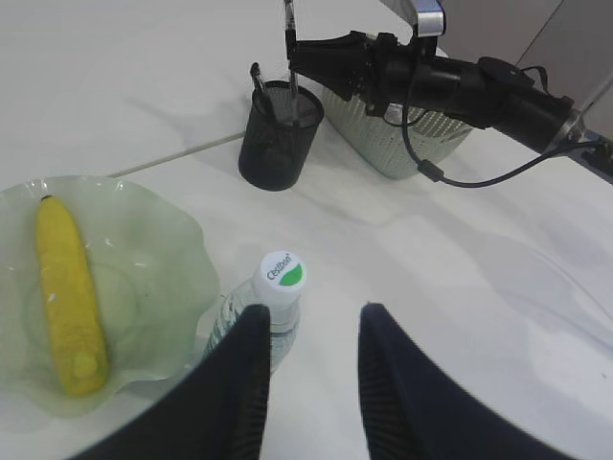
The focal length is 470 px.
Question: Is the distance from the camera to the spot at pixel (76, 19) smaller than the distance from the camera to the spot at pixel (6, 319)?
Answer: Nope

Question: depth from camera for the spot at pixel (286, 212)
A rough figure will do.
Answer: 57 cm

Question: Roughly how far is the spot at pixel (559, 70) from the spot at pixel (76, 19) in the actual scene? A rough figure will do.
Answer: 161 cm

